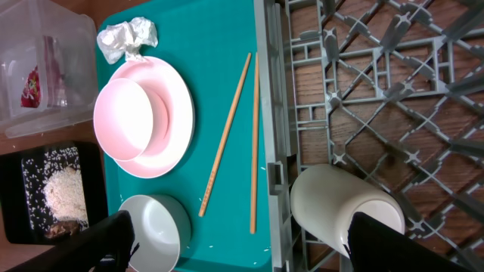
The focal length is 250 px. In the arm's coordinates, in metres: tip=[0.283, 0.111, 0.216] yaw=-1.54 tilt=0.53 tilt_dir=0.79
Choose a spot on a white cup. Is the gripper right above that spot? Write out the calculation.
White cup: pixel (344, 204)
Spot straight below the gripper: (307, 154)
Gap right in the image ≈ 0.040 m
Gap up in the image ≈ -0.021 m
Image right, in the arm's axes = (cos(yaw), sin(yaw)) = (cos(-1.54), sin(-1.54)) = (0.031, -1.000)
Image up, in the arm's axes = (-sin(yaw), cos(yaw)) = (1.000, 0.031)
Move = gap right × image right + gap up × image up = 0.040 × (0.031, -1.000) + (-0.021) × (1.000, 0.031) = (-0.020, -0.041) m
New position = tip + move = (0.283, 0.111) + (-0.020, -0.041) = (0.263, 0.070) m
Distance to move = √((-0.020)² + (-0.041)²) = 0.046 m
Lined up (within 0.02 m)? 0.046 ≥ 0.02, so no
